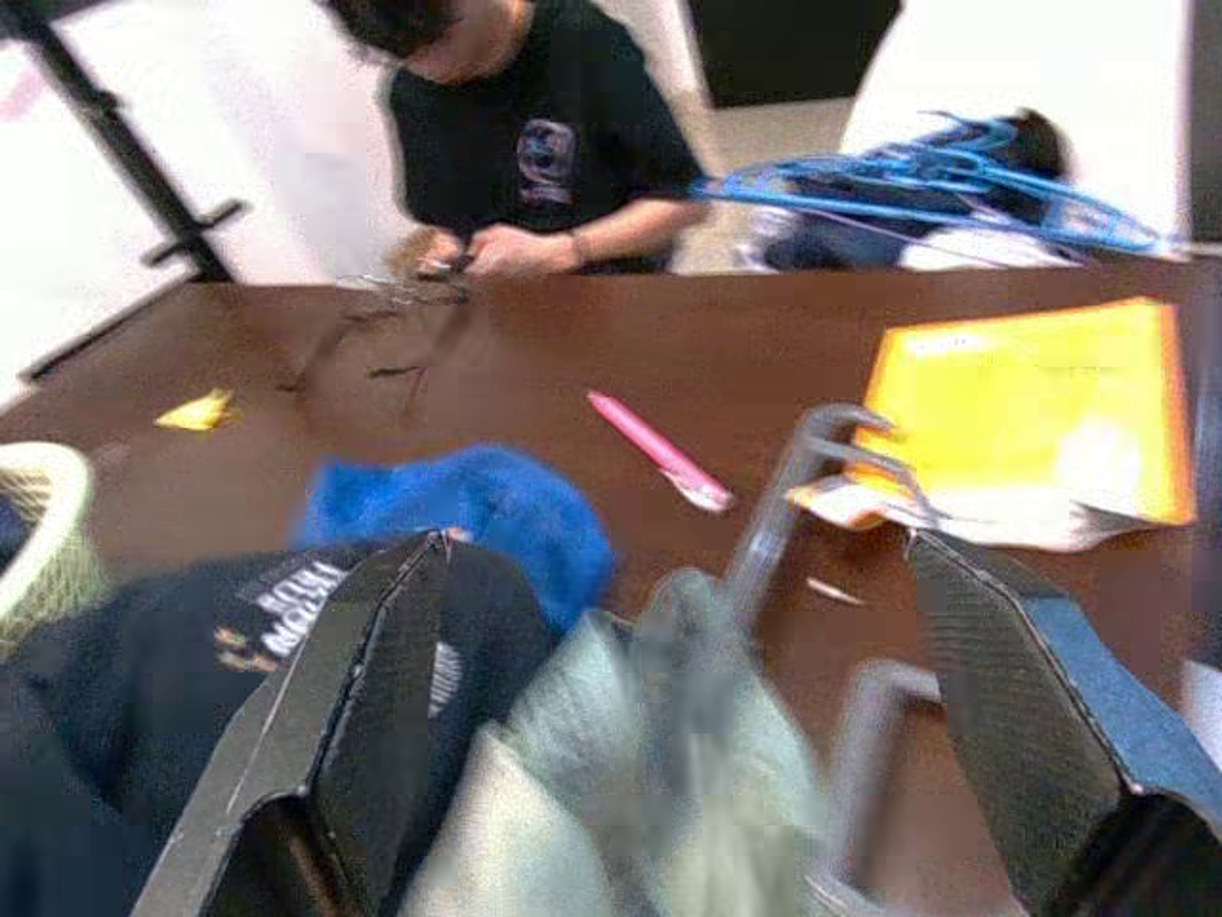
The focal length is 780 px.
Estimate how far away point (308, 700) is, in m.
0.075
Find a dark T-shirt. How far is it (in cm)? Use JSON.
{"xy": [541, 148], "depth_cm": 100.6}
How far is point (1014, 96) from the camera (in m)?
0.697
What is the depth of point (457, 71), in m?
0.982
